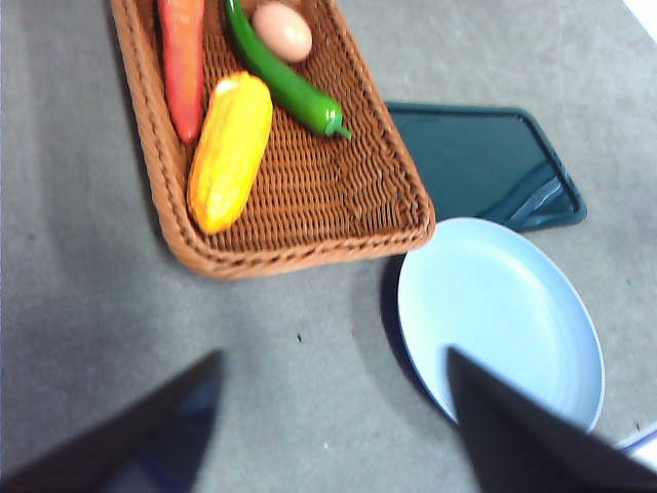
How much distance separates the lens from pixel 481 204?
477mm

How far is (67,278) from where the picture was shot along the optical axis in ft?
0.959

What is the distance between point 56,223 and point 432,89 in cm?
41.8

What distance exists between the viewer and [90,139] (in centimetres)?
34.5

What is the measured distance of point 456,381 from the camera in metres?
0.109

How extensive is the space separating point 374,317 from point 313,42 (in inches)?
10.55

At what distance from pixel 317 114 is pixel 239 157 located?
10.1cm

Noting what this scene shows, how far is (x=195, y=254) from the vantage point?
0.265 m

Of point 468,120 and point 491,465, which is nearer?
point 491,465

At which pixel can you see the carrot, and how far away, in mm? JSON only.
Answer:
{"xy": [183, 62], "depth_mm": 351}

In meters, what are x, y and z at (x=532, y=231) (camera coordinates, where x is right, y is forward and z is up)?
(0.206, 0.492, 0.016)

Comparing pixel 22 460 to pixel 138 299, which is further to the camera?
pixel 138 299

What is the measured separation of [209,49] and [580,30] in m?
0.689

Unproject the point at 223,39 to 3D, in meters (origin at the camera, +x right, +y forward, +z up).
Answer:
(-0.103, 0.430, 0.191)

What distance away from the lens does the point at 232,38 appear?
0.417 m

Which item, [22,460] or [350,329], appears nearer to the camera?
[22,460]

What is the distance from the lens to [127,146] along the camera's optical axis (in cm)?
35.4

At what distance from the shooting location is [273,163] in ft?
1.262

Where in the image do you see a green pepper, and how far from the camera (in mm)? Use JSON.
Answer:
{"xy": [284, 81], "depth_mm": 399}
